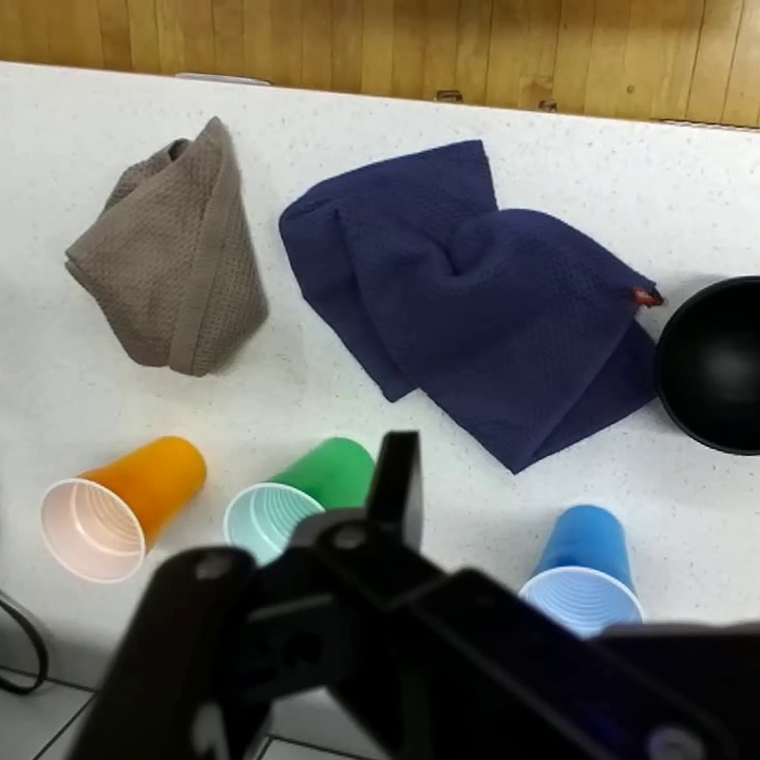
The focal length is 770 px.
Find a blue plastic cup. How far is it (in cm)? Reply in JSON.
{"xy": [577, 589], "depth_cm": 52.8}
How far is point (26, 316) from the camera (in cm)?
67.9
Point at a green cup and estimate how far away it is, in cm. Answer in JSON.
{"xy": [320, 483], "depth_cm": 59.3}
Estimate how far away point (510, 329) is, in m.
0.56
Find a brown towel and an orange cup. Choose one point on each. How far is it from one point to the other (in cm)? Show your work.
Brown towel: pixel (160, 262), depth: about 58.4 cm
Orange cup: pixel (109, 508), depth: about 61.5 cm
Offset in the image plane: about 19.8 cm
Depth offset = 61.5 - 58.4 = 3.1 cm
Total distance = sqrt(offset in the image plane^2 + depth offset^2) = sqrt(19.8^2 + 3.1^2) = 20.0 cm
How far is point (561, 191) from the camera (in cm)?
55.1
